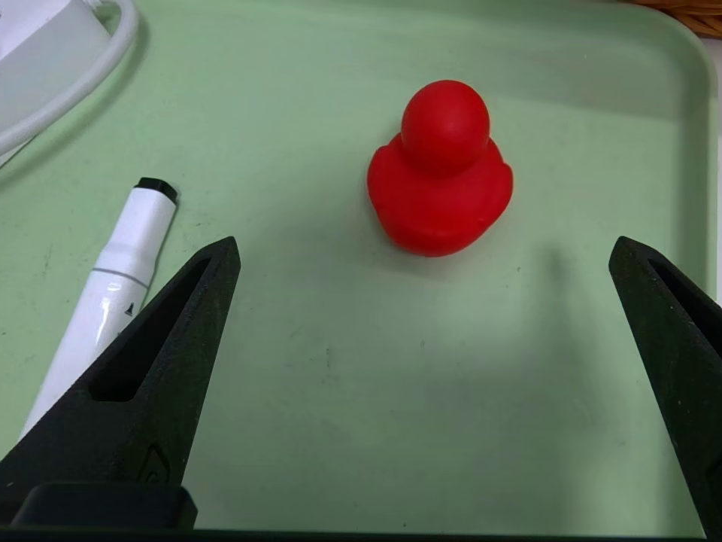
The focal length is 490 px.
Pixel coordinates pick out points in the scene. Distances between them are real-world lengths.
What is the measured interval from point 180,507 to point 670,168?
0.183 meters

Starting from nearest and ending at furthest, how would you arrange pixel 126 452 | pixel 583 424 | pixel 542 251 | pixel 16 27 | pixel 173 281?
pixel 126 452
pixel 173 281
pixel 583 424
pixel 542 251
pixel 16 27

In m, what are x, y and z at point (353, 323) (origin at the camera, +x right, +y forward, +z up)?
(-0.002, 0.160, -0.017)

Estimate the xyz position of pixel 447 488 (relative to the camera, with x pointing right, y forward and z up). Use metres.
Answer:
(0.025, 0.138, -0.062)

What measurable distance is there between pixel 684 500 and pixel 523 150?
0.400 ft

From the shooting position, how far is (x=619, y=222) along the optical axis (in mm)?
163

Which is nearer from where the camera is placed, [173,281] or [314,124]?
[173,281]

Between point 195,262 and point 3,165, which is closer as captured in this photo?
point 195,262

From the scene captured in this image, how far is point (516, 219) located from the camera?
16.8cm

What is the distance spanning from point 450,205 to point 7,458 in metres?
0.117

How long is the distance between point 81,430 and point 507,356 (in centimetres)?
11.8

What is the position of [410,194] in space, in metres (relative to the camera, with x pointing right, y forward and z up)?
(0.015, 0.148, 0.023)

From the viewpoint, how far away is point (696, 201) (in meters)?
0.156

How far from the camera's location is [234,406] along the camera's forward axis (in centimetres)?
15.4

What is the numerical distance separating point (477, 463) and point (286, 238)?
3.82 inches

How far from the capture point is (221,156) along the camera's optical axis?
191 millimetres

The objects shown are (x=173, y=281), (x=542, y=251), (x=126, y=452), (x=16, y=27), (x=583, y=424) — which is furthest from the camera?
(x=16, y=27)

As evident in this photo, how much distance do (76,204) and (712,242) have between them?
0.223m

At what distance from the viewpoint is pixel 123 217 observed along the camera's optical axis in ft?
0.551

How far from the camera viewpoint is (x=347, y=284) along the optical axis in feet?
0.543

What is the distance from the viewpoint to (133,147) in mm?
198

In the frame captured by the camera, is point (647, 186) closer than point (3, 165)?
Yes

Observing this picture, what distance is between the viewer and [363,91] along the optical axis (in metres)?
0.196
